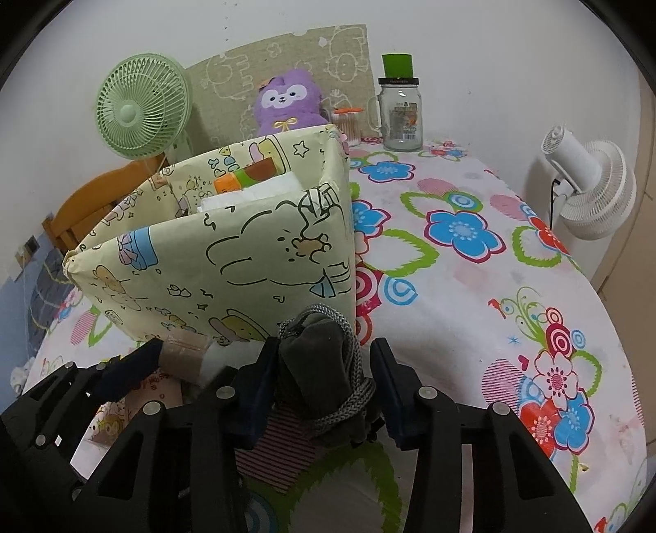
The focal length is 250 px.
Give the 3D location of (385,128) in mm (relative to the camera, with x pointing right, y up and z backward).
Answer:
(106, 274, -386)

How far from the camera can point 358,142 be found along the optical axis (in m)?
0.464

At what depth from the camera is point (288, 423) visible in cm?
12.2

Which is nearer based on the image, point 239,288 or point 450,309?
point 239,288

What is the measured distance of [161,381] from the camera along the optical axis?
13.0 cm

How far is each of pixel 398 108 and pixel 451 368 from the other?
41.1 centimetres

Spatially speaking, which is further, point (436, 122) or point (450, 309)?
point (436, 122)

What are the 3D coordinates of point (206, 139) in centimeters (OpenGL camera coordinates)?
(-30.6, 36.2, -52.2)

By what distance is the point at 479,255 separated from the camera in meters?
0.189

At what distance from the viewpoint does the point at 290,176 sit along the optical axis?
7.16 inches

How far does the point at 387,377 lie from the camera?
0.287ft

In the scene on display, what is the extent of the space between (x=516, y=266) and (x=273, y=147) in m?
0.239

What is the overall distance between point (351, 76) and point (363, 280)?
49.9cm

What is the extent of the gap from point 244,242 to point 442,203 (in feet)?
0.788

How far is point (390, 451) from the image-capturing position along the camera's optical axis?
10.3 centimetres

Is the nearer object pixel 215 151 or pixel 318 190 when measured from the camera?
pixel 318 190

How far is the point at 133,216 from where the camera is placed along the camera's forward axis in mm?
178

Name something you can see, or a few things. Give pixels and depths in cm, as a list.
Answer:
- counter [471,327]: 14.4 cm
- cartoon-print fabric bin [229,262]: 10.0 cm
- dark grey drawstring pouch [318,364]: 9.0 cm
